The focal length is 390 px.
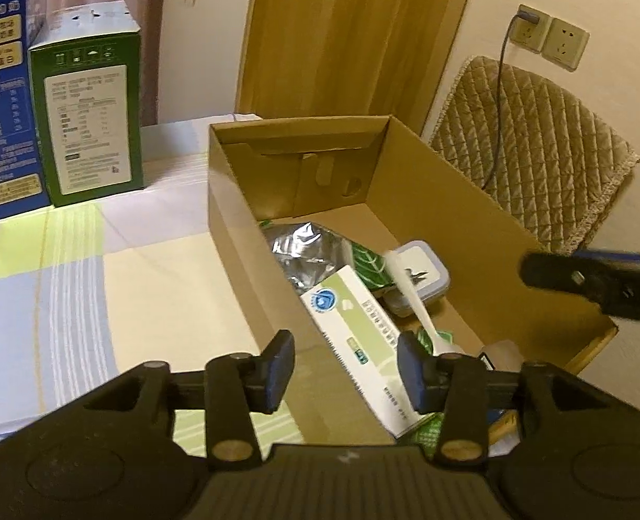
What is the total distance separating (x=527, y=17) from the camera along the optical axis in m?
0.581

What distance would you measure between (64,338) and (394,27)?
76.7 cm

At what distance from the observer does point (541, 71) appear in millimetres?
631

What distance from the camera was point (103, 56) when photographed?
1.046 feet

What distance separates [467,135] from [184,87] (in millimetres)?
722

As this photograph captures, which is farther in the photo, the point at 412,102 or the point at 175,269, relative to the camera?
the point at 412,102

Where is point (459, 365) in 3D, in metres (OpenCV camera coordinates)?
(0.036, 0.028, 0.095)

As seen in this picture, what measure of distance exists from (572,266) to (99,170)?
0.471 m

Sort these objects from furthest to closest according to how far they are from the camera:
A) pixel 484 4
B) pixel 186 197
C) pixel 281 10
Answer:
1. pixel 484 4
2. pixel 281 10
3. pixel 186 197

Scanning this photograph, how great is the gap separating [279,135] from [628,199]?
0.637 m

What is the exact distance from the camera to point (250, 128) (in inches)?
14.06

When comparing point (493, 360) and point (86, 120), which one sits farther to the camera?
point (86, 120)

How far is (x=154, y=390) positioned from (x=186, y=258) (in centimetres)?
33.0

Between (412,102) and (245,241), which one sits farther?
(412,102)

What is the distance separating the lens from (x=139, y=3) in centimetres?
97.8

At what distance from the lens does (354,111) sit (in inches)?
31.03

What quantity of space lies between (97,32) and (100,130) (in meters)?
0.111

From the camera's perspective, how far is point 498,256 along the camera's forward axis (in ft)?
1.106

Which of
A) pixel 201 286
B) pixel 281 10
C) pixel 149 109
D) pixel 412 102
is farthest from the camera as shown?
pixel 149 109

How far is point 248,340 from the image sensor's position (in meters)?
0.338

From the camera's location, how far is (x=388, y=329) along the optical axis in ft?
0.813

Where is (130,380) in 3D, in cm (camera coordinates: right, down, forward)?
(-4.8, 3.0, 8.7)

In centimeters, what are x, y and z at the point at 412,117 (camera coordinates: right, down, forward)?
(22.6, -35.1, 90.1)
